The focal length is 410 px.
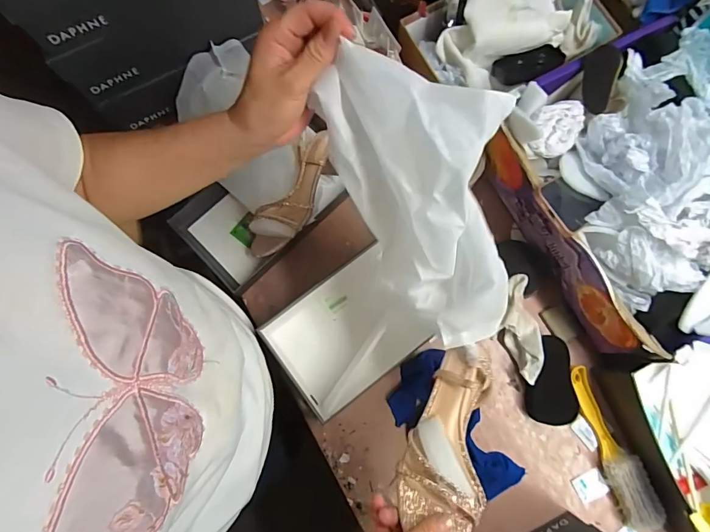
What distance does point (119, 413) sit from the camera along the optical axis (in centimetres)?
24.9

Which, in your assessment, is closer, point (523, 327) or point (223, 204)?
point (523, 327)

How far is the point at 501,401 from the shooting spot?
2.051ft

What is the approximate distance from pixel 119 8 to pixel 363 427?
2.134ft

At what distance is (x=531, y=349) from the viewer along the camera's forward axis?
0.600 metres

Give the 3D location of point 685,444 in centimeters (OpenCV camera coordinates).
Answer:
(47.3, 25.6, 58.7)

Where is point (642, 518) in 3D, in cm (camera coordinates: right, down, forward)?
(39.3, 34.5, 56.2)

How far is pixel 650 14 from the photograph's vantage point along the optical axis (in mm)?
602

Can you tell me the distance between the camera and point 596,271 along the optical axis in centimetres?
53.2

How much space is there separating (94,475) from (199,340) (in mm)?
144

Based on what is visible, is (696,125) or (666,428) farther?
(666,428)

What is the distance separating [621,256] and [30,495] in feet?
1.956

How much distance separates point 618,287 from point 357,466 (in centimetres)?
43.8

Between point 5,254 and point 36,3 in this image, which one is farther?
point 36,3

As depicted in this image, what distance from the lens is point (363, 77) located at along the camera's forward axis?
315 mm

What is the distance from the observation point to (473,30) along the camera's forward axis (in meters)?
0.590

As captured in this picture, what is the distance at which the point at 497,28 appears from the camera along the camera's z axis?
0.586 metres

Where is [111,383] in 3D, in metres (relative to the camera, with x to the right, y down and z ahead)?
(-0.150, 0.073, 0.253)

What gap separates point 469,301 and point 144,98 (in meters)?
0.590

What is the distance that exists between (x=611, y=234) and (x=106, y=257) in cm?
55.7

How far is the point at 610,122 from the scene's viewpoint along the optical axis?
1.804 feet

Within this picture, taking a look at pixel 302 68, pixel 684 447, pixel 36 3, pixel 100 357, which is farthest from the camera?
pixel 684 447

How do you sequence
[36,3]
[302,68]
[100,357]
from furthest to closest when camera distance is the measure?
[36,3] > [302,68] > [100,357]
